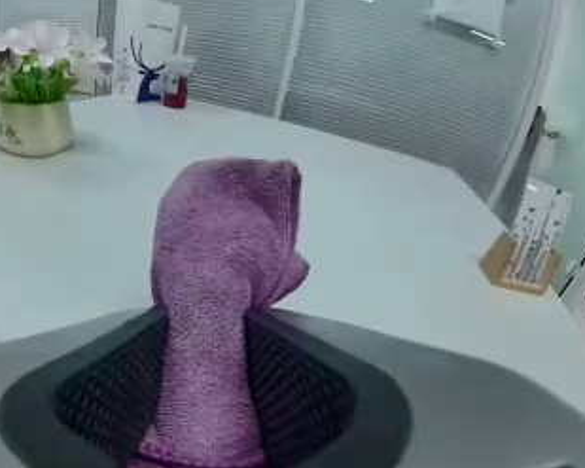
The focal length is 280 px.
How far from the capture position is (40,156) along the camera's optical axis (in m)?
0.295

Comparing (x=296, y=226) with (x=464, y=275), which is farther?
(x=464, y=275)

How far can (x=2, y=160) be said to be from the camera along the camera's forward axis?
256 millimetres

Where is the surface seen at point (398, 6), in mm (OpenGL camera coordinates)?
(521, 927, -1014)

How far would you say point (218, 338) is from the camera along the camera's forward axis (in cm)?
10.1

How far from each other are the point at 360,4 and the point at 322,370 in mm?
1413

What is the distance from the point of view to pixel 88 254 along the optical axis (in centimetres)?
20.6

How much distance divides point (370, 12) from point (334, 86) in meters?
0.367

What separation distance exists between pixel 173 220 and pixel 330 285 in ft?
0.632

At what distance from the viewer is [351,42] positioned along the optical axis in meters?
1.120

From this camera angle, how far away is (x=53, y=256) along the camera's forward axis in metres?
0.188

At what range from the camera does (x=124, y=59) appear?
1.894ft

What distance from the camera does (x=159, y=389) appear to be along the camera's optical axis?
0.314 ft

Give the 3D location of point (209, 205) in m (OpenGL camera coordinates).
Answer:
(-0.035, 0.012, -0.118)

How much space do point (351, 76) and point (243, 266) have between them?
1334 millimetres

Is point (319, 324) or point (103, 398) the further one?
point (319, 324)

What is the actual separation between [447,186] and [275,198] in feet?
2.221

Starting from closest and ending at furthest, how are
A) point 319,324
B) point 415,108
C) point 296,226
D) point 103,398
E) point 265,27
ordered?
1. point 103,398
2. point 319,324
3. point 296,226
4. point 265,27
5. point 415,108

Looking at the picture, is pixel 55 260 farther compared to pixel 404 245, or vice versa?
pixel 404 245

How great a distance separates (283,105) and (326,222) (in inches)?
43.29

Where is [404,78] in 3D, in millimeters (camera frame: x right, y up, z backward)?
(533, 659, -1181)

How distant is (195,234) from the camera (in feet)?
0.369

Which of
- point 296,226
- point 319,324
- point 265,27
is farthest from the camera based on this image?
point 265,27
